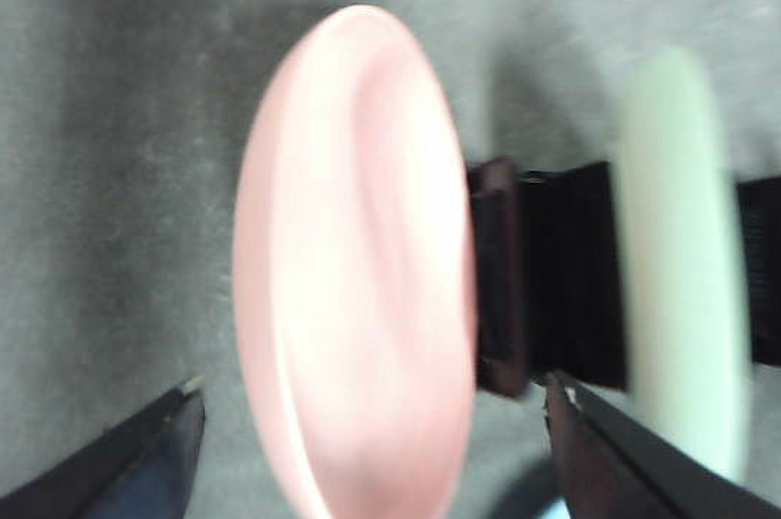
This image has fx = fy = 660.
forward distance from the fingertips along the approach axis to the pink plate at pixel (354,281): 14 cm
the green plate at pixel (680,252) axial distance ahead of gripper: 9 cm
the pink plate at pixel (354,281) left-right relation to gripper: left
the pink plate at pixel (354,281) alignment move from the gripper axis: left by 1 cm, then down by 4 cm
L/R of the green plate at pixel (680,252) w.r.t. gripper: right
